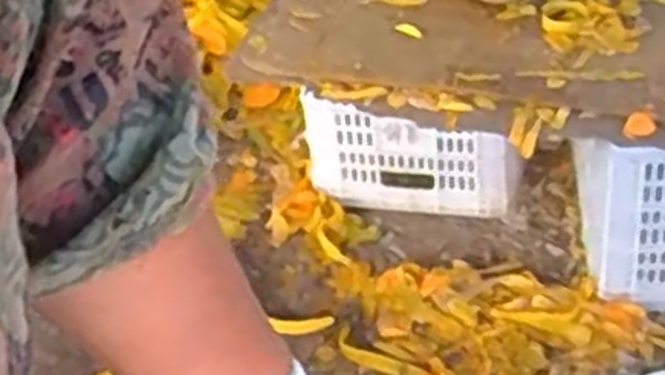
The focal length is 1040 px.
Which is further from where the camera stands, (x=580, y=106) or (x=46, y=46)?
(x=580, y=106)

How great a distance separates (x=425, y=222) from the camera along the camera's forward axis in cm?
171.0

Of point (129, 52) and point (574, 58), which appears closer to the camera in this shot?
point (129, 52)

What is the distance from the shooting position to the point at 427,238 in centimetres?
167.3

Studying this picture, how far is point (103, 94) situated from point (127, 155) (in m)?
0.031

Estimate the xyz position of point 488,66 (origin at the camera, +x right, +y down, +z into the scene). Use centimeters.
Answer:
(22.4, -17.4, 147.4)

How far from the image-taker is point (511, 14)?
1573 millimetres

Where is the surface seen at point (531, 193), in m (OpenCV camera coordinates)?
(0.334, 0.011, 1.721)

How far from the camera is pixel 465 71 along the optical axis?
147.1cm

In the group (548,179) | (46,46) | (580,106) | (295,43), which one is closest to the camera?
(46,46)

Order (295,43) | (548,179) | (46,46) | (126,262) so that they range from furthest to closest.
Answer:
(548,179) > (295,43) > (126,262) > (46,46)

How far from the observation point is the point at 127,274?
0.395 m

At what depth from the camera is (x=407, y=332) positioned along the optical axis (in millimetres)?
1524

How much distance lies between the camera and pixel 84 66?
0.357 m

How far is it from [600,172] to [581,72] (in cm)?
15.4

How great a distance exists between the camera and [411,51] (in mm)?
1532

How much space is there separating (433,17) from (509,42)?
0.138 m

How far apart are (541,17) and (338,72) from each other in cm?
32.5

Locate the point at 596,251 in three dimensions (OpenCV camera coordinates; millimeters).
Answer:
(386, 94, 1492)

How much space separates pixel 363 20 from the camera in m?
1.622

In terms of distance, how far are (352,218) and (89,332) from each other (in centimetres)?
131.7

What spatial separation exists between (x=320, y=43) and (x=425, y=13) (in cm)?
17.8
